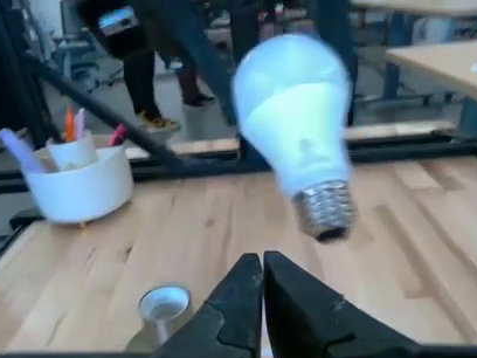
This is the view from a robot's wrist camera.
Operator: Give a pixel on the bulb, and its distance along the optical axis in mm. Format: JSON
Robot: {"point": [291, 100], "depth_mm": 159}
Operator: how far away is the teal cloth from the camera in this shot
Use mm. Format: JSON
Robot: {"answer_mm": null}
